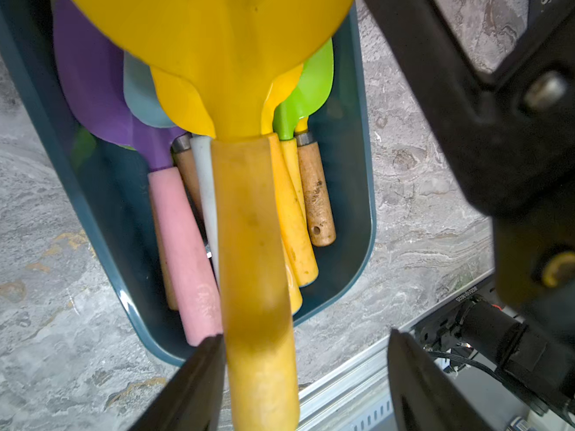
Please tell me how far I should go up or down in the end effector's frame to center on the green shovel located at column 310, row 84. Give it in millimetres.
up by 53 mm
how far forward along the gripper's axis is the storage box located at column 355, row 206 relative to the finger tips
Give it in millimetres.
about 129 mm
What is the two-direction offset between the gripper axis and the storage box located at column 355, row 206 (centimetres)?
right by 3.7 cm and down by 3.0 cm
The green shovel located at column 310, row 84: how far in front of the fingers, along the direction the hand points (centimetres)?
about 13.6 cm
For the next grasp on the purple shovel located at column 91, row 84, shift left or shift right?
left
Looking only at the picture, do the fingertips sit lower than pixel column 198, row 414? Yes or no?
no
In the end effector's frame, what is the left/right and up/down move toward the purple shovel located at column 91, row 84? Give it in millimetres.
left by 107 mm and up by 62 mm
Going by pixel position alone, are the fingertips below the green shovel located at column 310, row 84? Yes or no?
yes
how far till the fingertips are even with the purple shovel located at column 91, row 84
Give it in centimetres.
about 8.8 cm
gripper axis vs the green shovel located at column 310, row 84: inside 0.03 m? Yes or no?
no
